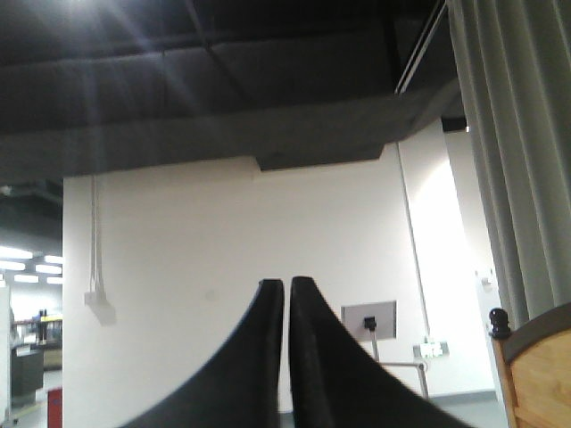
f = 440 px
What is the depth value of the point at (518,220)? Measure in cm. 163.3 cm
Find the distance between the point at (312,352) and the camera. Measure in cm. 7.9 cm
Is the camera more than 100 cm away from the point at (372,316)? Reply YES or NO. YES
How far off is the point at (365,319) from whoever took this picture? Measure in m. 2.136 m
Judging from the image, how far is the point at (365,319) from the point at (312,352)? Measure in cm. 216.0 cm
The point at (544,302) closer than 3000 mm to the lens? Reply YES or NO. YES
